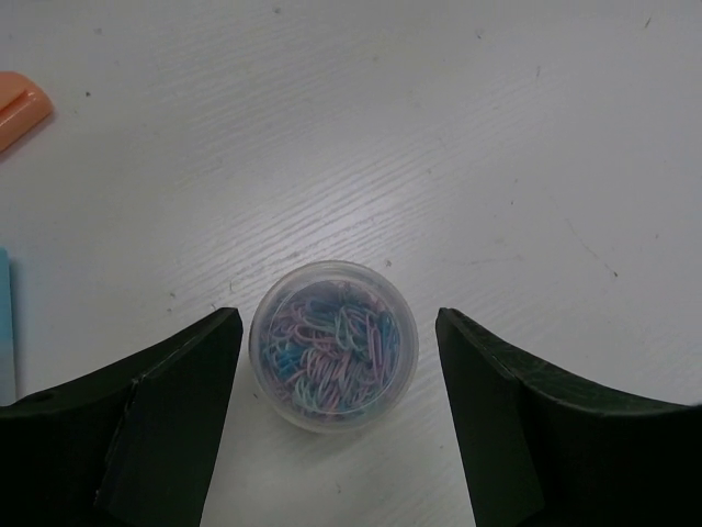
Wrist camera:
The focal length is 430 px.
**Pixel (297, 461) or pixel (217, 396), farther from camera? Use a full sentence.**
Of pixel (297, 461) and pixel (217, 396), the camera is farther from pixel (297, 461).

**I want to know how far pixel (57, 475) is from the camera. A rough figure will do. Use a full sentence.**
Pixel (57, 475) has a depth from the camera of 6 cm.

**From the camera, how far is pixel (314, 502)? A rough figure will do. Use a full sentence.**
Along the camera's viewing axis, pixel (314, 502) is 18 cm out.

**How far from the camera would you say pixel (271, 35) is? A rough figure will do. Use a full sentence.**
From the look of it, pixel (271, 35) is 23 cm from the camera.

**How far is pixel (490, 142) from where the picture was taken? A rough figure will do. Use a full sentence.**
Pixel (490, 142) lies at roughly 23 cm from the camera.

